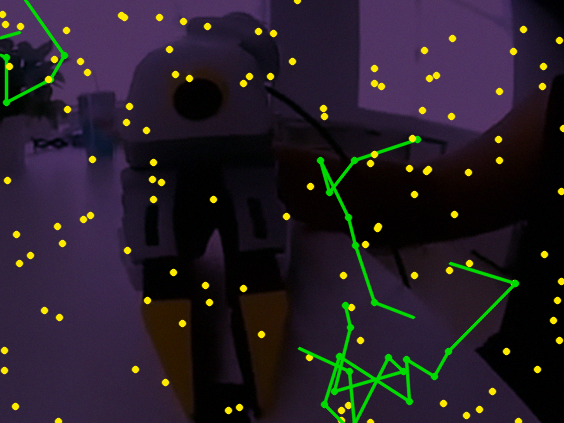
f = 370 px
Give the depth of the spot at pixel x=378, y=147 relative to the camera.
2.57 m
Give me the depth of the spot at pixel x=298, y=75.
2.31 m
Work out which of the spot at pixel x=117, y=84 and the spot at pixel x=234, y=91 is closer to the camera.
the spot at pixel x=234, y=91
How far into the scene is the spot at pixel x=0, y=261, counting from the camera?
0.23 m
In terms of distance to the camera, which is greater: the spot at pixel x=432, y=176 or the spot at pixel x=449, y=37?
the spot at pixel x=449, y=37
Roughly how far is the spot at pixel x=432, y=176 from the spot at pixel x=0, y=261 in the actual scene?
0.42 m
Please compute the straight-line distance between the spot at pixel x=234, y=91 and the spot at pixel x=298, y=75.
2.30 m
